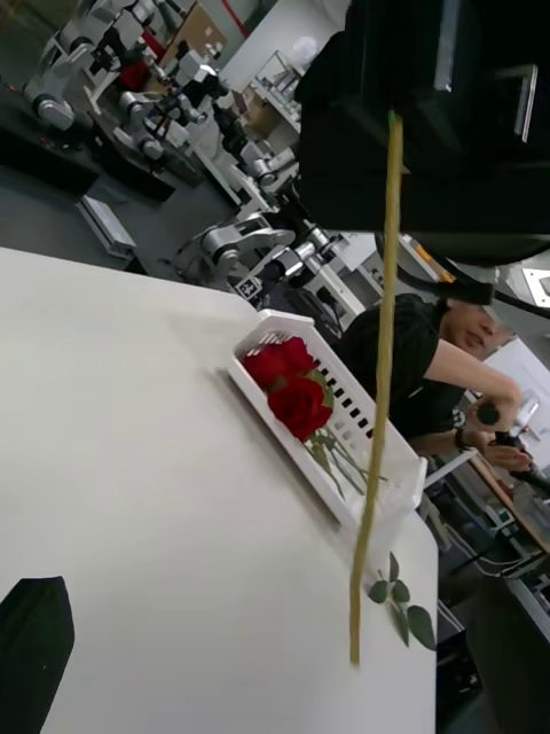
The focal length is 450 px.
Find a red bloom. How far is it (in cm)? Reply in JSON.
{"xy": [300, 406], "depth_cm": 65.7}
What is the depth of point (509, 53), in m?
0.135
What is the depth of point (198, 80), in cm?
353.9
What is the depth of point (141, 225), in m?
3.170
